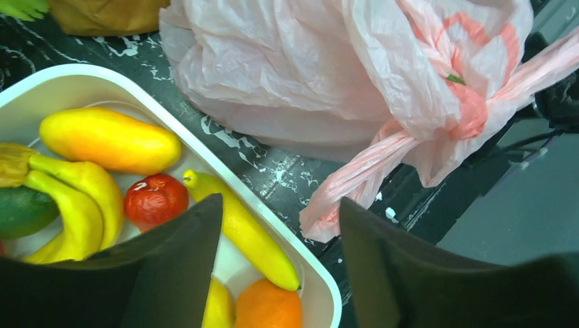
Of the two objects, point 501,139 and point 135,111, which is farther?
point 501,139

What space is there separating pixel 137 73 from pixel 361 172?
0.261 meters

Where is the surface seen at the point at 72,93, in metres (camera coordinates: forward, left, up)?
(0.246, 0.178, 0.061)

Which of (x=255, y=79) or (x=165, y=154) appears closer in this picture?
(x=255, y=79)

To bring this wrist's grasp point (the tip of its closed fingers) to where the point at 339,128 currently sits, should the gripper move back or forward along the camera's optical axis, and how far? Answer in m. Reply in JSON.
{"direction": "forward", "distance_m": 0.056}

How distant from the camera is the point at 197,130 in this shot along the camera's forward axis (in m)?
0.324

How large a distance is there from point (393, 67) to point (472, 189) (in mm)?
352

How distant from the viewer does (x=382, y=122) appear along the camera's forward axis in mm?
177

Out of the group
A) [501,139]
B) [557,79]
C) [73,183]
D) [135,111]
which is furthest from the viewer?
[501,139]

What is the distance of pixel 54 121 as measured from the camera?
0.811 feet

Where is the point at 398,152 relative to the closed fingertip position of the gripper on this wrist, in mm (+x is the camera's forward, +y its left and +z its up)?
(18, -67, 26)

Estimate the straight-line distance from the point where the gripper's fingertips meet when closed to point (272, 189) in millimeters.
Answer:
199

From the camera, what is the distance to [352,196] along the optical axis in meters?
0.173

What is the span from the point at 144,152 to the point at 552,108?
1.351 feet

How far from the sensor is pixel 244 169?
0.339 meters

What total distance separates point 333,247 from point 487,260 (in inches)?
9.61

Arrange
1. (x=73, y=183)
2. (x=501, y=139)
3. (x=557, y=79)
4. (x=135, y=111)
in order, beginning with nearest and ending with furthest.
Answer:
1. (x=557, y=79)
2. (x=73, y=183)
3. (x=135, y=111)
4. (x=501, y=139)

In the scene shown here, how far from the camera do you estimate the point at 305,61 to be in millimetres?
173

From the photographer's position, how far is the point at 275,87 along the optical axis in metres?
0.193

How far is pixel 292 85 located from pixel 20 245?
0.295 meters

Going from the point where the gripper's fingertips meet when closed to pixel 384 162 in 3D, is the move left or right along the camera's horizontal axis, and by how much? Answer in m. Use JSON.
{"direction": "right", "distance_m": 0.060}

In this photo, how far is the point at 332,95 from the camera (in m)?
0.180

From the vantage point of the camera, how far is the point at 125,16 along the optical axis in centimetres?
26.3

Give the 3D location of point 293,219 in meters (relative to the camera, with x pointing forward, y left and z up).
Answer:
(0.358, -0.012, -0.064)

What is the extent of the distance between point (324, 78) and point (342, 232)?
3.65 inches

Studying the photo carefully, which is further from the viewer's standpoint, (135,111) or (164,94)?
(164,94)

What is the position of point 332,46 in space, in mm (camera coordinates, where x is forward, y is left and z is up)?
(161, -26, 66)
